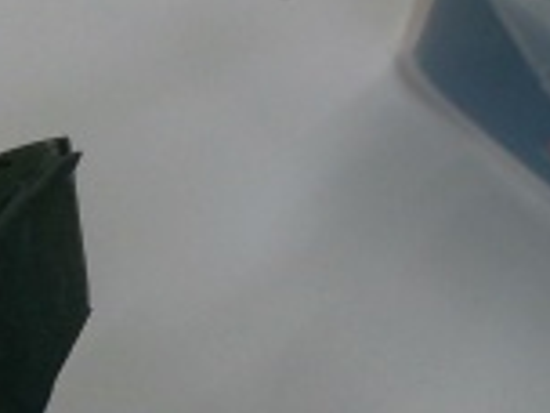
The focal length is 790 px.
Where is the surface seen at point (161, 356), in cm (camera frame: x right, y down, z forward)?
(-2.3, 3.1, 16.0)

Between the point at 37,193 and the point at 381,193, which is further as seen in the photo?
the point at 381,193

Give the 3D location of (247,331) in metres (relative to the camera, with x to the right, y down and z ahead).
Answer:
(-0.006, 0.026, 0.165)

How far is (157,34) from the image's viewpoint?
0.204m

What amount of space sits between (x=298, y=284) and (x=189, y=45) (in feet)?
0.235

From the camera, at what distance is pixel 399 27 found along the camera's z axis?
0.216m

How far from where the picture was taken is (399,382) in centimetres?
16.4

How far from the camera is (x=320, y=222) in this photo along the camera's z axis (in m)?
0.181

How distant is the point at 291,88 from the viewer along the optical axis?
0.656ft

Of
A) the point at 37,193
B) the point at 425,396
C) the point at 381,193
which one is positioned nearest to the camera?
the point at 37,193

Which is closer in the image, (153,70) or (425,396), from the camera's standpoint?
(425,396)

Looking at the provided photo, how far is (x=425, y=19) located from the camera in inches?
8.07

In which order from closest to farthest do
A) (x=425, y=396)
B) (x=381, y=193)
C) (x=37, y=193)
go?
(x=37, y=193) → (x=425, y=396) → (x=381, y=193)

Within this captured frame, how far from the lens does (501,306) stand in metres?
0.176

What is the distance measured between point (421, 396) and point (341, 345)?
0.77 inches

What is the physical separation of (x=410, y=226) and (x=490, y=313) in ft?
0.088

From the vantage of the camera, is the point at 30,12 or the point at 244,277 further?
the point at 30,12

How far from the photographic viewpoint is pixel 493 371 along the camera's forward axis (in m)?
0.168

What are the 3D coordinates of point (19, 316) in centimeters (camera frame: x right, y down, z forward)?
(-2.8, 1.2, 8.7)

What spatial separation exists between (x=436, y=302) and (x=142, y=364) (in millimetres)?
65

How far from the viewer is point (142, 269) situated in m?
0.169
